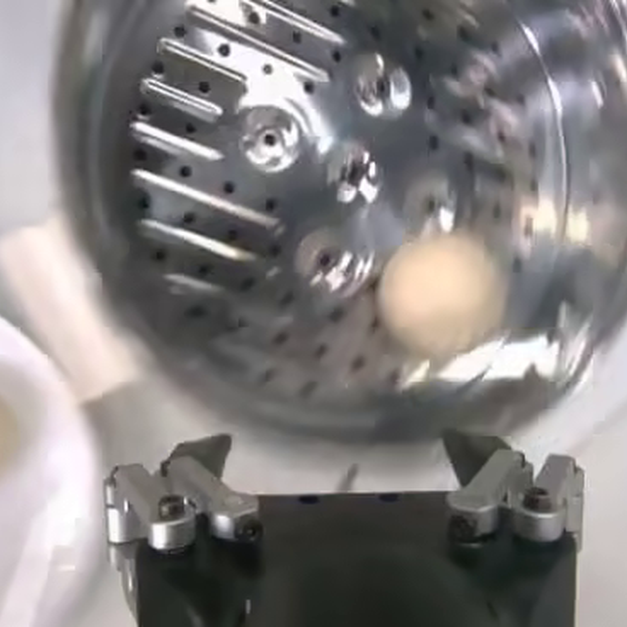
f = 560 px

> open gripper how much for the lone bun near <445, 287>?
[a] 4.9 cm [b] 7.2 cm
[b] 7.2 cm
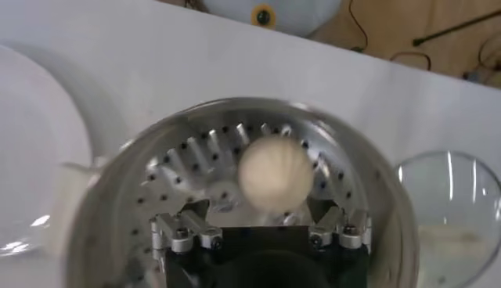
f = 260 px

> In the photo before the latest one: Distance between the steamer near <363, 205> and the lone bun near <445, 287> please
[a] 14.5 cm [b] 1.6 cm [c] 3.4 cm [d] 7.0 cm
[d] 7.0 cm
